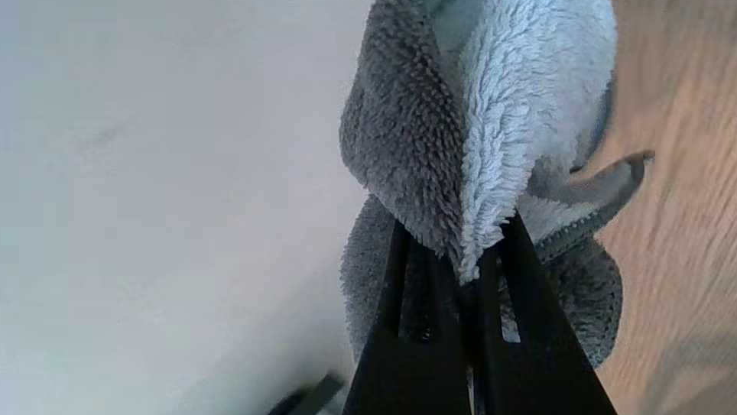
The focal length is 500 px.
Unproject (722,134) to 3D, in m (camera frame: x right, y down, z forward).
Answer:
(0.231, -0.048, 0.304)

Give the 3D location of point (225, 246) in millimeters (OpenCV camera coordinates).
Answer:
(-93, 26, 336)

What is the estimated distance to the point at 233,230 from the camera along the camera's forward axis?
0.34m

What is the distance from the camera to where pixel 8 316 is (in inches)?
10.02

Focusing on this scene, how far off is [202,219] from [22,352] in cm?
11.1

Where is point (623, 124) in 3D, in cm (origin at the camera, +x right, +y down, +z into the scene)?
(18.6, -6.0, 34.7)

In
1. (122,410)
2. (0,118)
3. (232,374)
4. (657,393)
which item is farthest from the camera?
(657,393)

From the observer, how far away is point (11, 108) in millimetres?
224

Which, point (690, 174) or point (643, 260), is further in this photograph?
point (643, 260)

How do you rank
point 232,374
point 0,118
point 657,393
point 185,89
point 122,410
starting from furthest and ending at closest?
point 657,393
point 232,374
point 122,410
point 185,89
point 0,118

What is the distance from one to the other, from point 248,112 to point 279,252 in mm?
112

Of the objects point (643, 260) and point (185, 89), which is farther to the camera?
point (643, 260)

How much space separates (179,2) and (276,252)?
0.18 meters

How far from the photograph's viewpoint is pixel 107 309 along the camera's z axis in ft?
0.95

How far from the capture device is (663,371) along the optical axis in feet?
1.51

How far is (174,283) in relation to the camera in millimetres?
317

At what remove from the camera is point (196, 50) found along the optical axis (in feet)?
0.89

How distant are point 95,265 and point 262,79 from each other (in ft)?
0.46

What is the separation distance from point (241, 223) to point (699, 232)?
335 millimetres

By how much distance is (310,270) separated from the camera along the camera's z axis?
411mm

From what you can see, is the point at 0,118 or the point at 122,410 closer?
the point at 0,118

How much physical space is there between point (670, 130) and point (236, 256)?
12.23 inches

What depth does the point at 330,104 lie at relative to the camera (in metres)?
0.36
